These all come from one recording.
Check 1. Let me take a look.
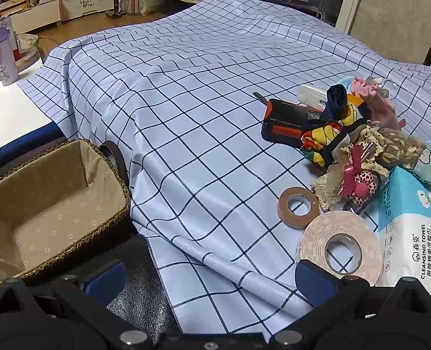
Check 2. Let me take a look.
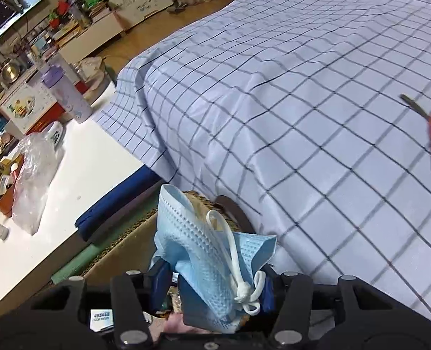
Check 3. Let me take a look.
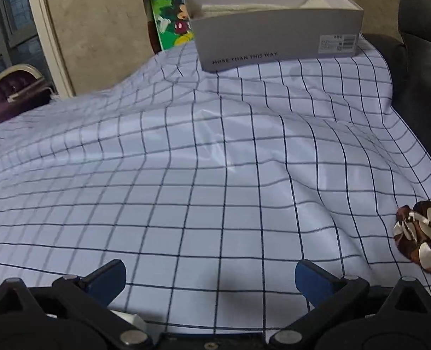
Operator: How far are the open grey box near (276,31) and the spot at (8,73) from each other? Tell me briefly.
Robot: Estimated: 199.5 cm.
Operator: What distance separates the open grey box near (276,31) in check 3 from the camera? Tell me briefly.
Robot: Estimated at 41.2 cm.
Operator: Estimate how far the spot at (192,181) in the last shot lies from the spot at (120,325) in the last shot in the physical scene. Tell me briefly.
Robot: Approximately 27.5 cm.
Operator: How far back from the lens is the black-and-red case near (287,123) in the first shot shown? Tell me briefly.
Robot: Maybe 31.2 cm.
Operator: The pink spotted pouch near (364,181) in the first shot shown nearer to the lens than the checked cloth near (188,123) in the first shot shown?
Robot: Yes
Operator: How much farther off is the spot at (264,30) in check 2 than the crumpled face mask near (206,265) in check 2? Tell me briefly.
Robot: About 35.2 cm further away.
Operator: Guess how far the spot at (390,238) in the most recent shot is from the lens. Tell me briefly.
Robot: Close to 25.0 cm.
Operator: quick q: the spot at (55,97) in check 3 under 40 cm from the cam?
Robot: No
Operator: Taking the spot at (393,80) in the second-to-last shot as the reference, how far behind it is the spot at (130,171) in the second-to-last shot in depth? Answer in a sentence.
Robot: My estimate is 22.1 cm.
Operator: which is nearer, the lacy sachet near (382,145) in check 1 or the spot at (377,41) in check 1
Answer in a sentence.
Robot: The closer one is the lacy sachet near (382,145) in check 1.
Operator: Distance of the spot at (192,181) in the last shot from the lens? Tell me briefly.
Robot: Maybe 33.0 cm.
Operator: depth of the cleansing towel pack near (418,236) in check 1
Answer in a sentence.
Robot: That's 18.9 cm.
